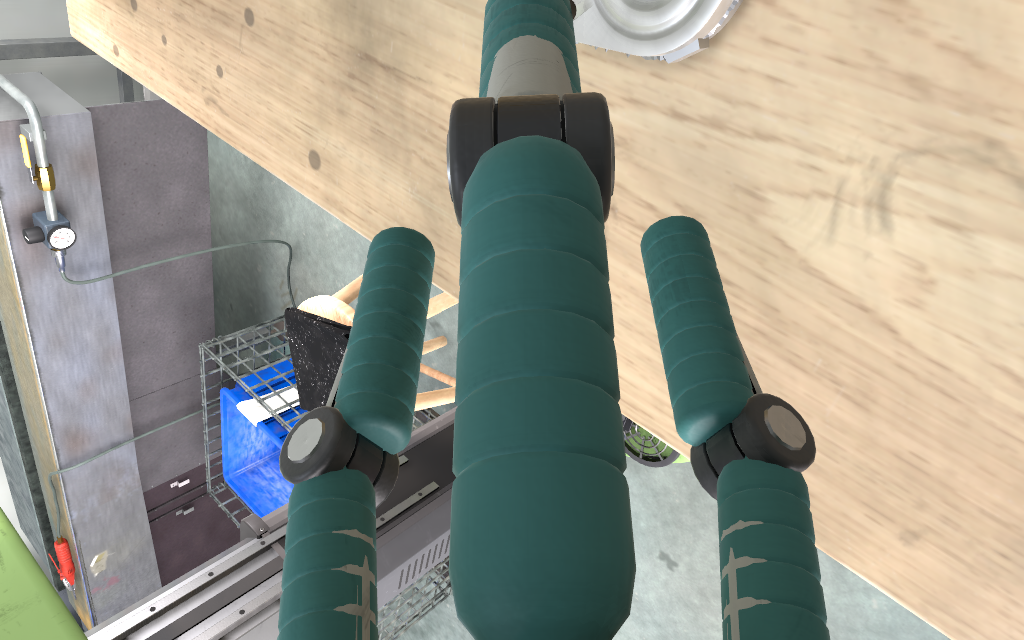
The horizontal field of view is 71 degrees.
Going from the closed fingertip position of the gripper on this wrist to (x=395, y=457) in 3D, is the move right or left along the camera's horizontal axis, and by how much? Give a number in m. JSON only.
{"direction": "left", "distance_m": 0.025}

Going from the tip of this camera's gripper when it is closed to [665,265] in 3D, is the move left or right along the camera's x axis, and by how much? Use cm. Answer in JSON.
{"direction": "right", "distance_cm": 2.5}

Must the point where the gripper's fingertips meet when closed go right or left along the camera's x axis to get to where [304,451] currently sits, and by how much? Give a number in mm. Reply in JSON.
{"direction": "left", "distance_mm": 38}

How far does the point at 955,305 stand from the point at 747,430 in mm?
173

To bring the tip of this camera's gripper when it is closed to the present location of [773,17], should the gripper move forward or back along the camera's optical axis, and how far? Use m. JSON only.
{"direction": "forward", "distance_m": 0.118}

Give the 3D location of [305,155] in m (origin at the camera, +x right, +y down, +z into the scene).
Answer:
(-0.133, -0.106, 0.458)

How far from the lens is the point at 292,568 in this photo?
0.10 meters

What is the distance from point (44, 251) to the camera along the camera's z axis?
64.20 inches

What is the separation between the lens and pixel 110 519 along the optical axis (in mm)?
2192

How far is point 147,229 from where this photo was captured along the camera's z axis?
182.5cm

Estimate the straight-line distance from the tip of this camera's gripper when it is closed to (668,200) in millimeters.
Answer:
181

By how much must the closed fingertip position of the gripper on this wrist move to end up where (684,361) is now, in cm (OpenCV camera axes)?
(2.5, 2.6, -0.9)

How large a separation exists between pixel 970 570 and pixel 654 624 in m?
1.57

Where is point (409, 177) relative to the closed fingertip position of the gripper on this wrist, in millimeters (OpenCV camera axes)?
(-62, -61, 269)

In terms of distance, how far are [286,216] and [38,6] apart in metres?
0.86

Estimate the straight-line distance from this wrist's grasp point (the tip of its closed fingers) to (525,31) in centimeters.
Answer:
4.2

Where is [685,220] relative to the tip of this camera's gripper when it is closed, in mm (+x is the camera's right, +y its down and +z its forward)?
(30, -1, 12)

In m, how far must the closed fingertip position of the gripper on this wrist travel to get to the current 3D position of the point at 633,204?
0.19

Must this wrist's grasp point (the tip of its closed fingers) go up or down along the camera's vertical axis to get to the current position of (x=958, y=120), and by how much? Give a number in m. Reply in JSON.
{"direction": "up", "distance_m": 0.044}

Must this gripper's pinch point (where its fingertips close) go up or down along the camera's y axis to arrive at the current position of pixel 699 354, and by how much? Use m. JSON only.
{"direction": "down", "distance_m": 0.025}
